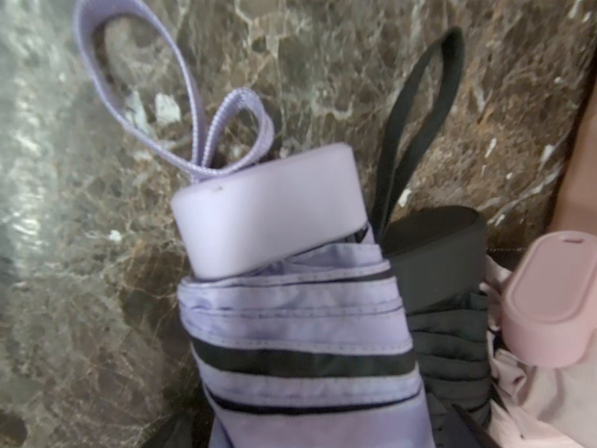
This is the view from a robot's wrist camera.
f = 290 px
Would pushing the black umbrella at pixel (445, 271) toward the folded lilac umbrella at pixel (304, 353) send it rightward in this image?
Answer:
no
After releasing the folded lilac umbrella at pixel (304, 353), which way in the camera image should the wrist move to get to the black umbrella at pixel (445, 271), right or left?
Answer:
right
